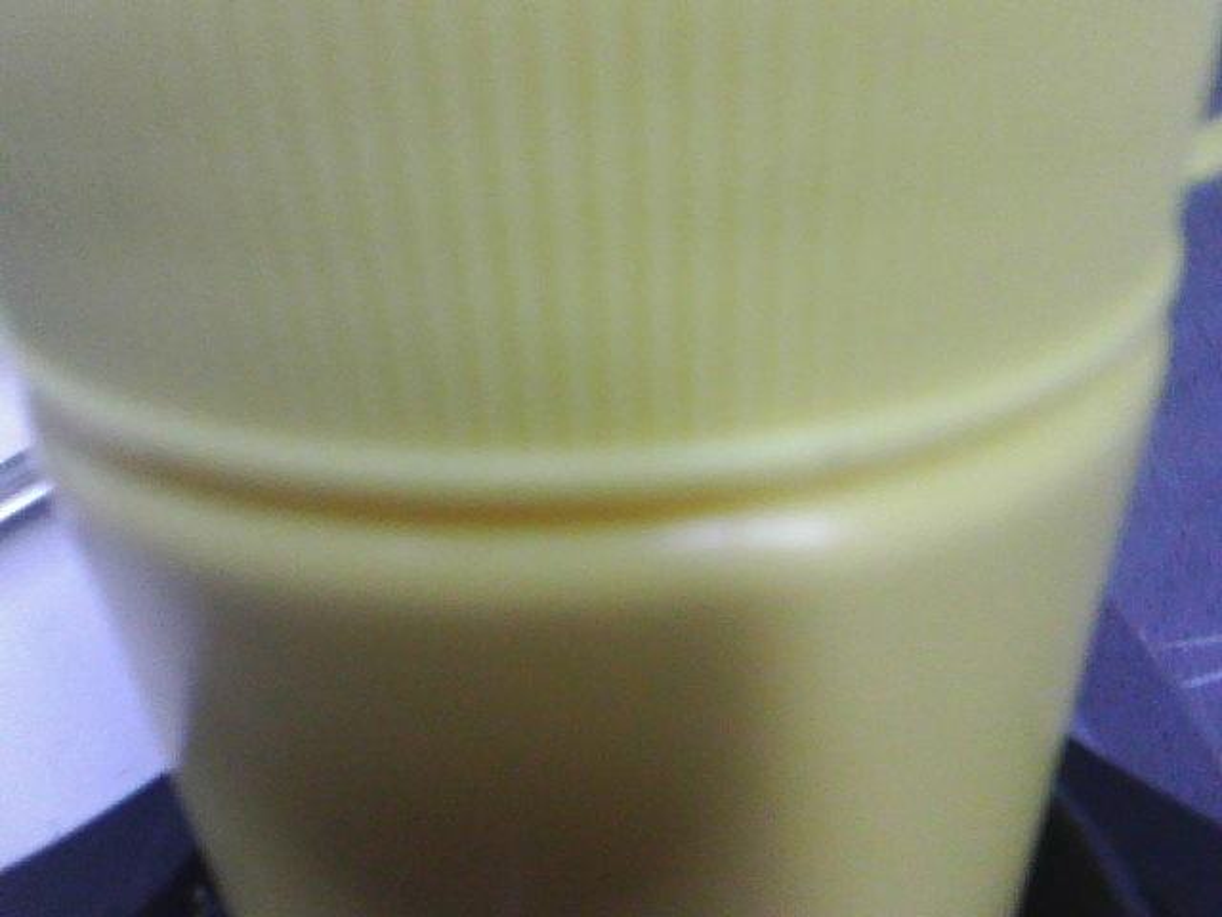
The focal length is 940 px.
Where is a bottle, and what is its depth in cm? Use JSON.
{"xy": [592, 419], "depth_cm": 5.8}
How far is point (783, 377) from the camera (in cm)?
6.4
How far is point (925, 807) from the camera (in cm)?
7.3
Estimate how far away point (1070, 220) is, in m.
0.081
